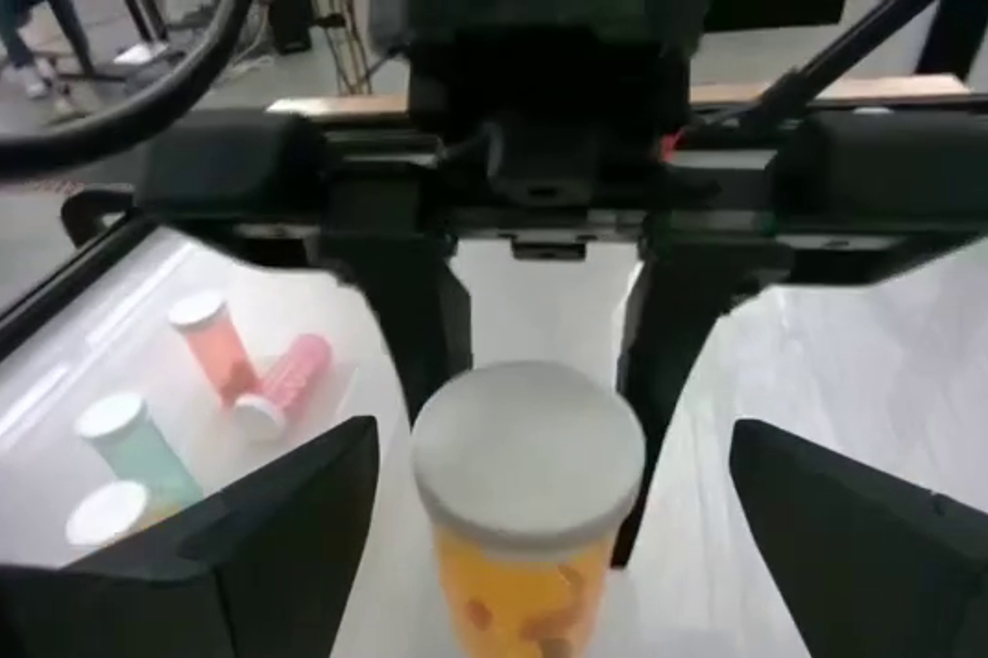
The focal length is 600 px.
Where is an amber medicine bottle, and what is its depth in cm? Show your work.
Position in the image: (525, 553)
Edges: (427, 512), (628, 512)
Span in pixels = 628 − 427 = 201 px
Real span ≈ 3.5 cm
Depth = focal length × real span ÷ span in pixels = 600 × 3.5 ÷ 201 = 10.4 cm
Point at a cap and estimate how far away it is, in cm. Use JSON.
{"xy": [529, 461], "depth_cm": 10.8}
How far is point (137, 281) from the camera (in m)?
0.435
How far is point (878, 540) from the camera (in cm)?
7.1
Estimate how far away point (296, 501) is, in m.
0.073
